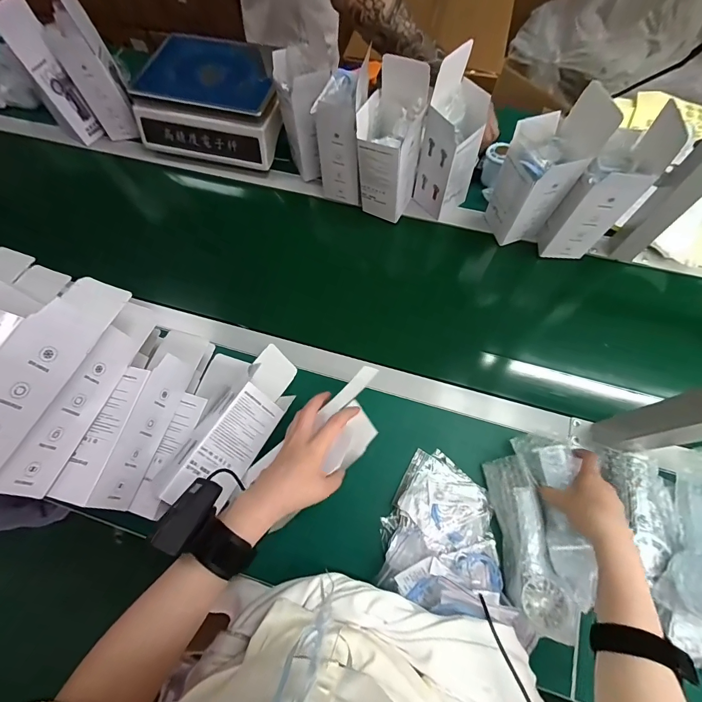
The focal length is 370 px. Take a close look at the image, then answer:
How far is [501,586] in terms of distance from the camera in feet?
1.54

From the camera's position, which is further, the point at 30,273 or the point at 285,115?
the point at 285,115

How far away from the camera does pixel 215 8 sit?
1261 millimetres

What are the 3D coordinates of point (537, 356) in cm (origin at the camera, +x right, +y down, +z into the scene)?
(54.9, 1.6, 108.4)

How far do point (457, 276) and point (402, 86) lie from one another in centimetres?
40.6

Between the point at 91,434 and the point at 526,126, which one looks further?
the point at 526,126

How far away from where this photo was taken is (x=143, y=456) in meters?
0.47

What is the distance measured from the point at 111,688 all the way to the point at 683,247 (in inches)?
35.62

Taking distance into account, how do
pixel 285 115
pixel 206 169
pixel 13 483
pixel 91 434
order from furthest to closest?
pixel 206 169
pixel 285 115
pixel 91 434
pixel 13 483

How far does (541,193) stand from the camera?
1.793 ft

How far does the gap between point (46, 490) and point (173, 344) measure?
23.3 cm

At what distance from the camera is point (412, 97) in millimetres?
528

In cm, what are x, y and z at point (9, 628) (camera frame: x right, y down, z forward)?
(-122.0, 99.3, 131.7)

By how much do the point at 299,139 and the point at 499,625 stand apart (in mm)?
772

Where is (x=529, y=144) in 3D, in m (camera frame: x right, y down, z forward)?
(0.251, -0.289, 0.518)

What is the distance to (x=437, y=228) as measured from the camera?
0.78m

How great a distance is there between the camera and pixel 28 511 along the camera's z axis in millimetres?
1063

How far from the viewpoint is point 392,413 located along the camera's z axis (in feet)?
1.94

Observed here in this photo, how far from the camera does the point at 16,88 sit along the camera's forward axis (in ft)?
2.65

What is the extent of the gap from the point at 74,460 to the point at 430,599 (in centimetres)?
45.4

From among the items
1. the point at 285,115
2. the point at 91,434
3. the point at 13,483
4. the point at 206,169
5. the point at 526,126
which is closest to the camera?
the point at 13,483

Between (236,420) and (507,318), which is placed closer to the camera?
(236,420)

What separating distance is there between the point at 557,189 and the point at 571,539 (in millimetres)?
474
